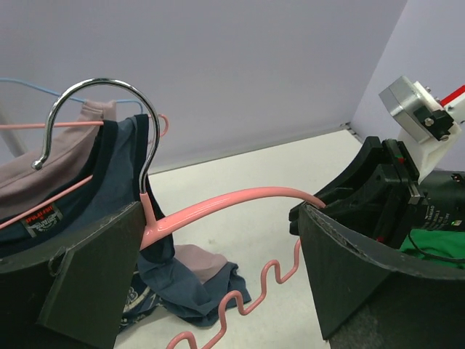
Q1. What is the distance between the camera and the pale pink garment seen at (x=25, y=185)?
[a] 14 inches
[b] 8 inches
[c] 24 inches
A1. [a]

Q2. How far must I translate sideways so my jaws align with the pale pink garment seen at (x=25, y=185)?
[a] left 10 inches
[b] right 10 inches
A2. [a]

